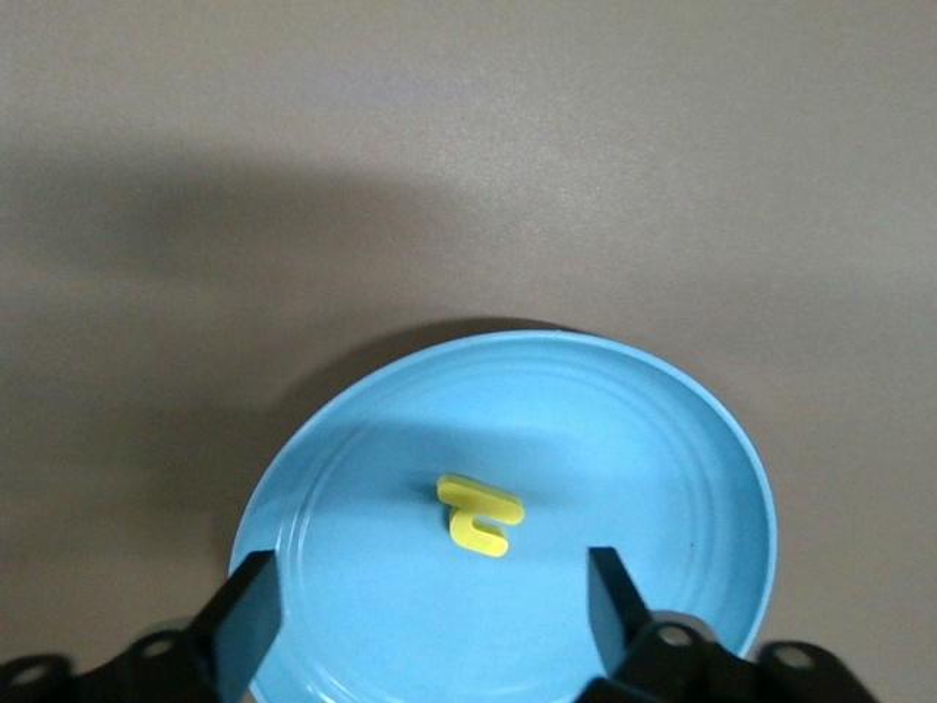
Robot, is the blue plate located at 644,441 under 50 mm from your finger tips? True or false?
false
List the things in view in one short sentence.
A blue plate, a yellow letter-shaped piece, and two black gripper fingers are in view over a plain grey-brown surface.
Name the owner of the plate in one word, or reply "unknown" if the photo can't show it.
Unknown
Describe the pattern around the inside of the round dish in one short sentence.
It has faint concentric ring-shaped ridges near its rim.
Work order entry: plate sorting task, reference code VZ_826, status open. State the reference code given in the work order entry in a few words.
Reference code VZ_826
